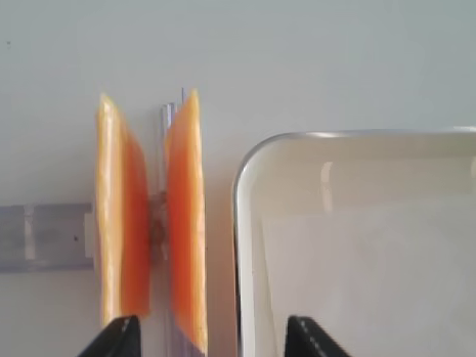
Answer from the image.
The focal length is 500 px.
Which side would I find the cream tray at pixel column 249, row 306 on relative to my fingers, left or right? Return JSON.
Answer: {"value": "right"}
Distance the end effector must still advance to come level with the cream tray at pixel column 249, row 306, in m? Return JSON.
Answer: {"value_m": 0.12}
